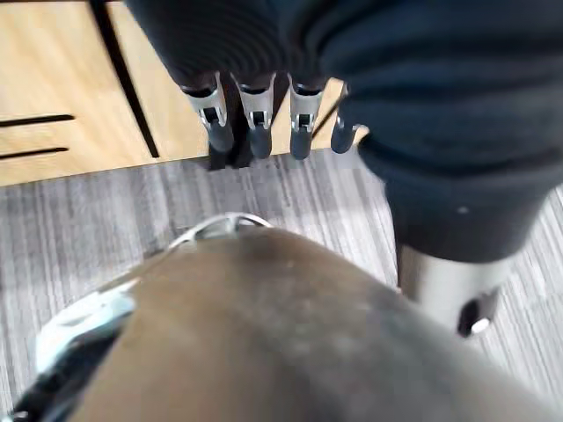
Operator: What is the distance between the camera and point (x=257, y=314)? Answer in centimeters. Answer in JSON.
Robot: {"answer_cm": 10.2}
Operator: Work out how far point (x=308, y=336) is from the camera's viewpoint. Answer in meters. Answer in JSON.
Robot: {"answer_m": 0.090}
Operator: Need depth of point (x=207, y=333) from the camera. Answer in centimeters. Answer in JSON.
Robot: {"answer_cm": 9.6}
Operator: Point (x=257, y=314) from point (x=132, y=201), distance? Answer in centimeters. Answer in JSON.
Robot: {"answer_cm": 73.9}
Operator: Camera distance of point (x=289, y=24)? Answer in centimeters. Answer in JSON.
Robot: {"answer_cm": 7.0}
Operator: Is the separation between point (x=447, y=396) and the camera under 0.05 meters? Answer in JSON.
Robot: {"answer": false}
